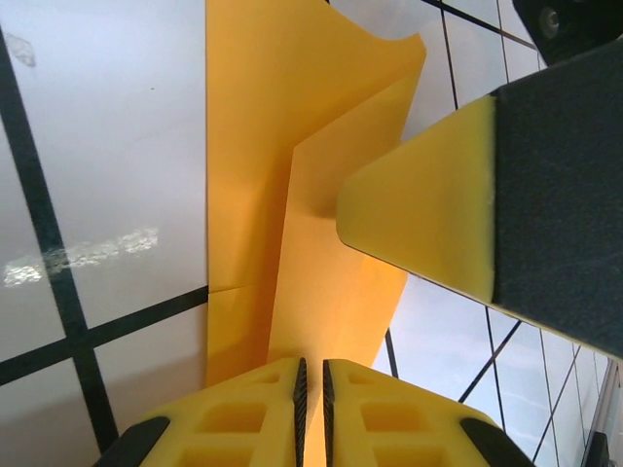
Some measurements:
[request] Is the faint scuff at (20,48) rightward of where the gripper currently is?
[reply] No.
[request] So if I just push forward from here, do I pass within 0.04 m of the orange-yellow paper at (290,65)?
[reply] No.
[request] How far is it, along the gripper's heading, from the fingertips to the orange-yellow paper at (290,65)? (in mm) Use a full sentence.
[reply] Only counting the approach direction, the orange-yellow paper at (290,65) is forward of the fingertip plane by 62 mm.
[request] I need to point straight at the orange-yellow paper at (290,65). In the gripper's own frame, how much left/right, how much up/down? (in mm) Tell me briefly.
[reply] Shift 8 mm left and 67 mm up.
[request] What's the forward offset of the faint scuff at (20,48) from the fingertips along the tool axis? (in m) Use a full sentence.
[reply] For the fingertips to be even with the faint scuff at (20,48), the arm must advance 0.009 m.
